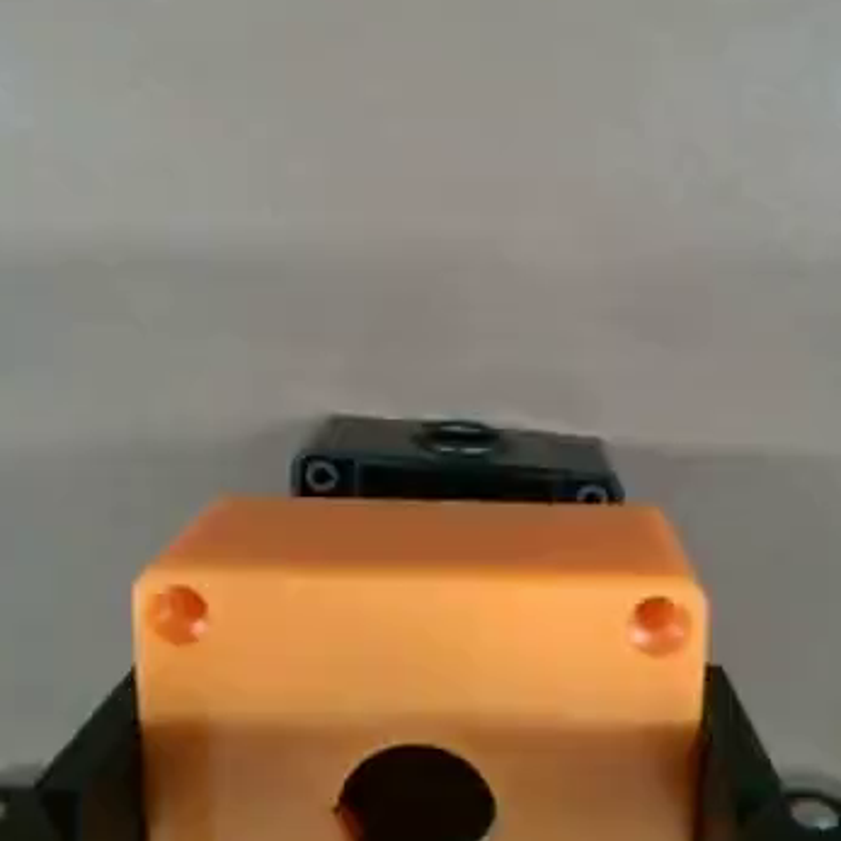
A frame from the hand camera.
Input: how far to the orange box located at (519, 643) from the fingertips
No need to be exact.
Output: It measures 4 centimeters.
